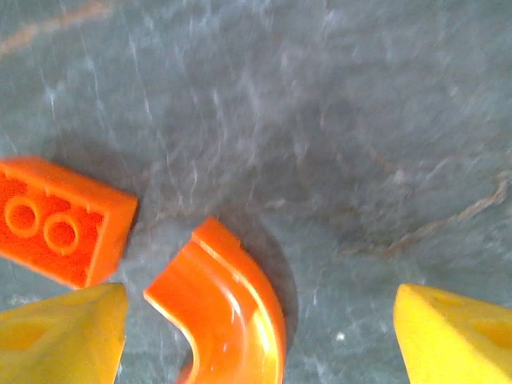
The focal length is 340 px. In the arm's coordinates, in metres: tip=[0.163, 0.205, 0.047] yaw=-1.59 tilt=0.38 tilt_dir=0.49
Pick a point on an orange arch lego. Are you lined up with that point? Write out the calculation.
Orange arch lego: at (226, 313)
Where the gripper would land: (279, 254)
Error right in the image ≈ -0.017 m
Error up in the image ≈ -0.018 m
Image right, in the arm's axes = (cos(yaw), sin(yaw)) = (cos(-1.59), sin(-1.59)) = (-0.019, -1.000)
Image up, in the arm's axes = (-sin(yaw), cos(yaw)) = (1.000, -0.019)
Move = error right × image right + error up × image up = -0.017 × (-0.019, -1.000) + (-0.018) × (1.000, -0.019) = (-0.018, 0.017) m
New position = tip + move = (0.163, 0.205) + (-0.018, 0.017) = (0.145, 0.222) m
Length of the move = √((-0.018)² + 0.017²) = 0.025 m
Lined up (within 0.02 m)? 0.025 ≥ 0.02, so no
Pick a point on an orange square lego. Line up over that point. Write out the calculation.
Orange square lego: at (57, 221)
Where the gripper would land: (279, 254)
Error right in the image ≈ -0.075 m
Error up in the image ≈ 0.015 m
Image right, in the arm's axes = (cos(yaw), sin(yaw)) = (cos(-1.59), sin(-1.59)) = (-0.019, -1.000)
Image up, in the arm's axes = (-sin(yaw), cos(yaw)) = (1.000, -0.019)
Move = error right × image right + error up × image up = -0.075 × (-0.019, -1.000) + 0.015 × (1.000, -0.019) = (0.016, 0.075) m
New position = tip + move = (0.163, 0.205) + (0.016, 0.075) = (0.179, 0.280) m
Length of the move = √(0.016² + 0.075²) = 0.077 m
Already lined up (within 0.02 m)? 0.077 ≥ 0.02, so no
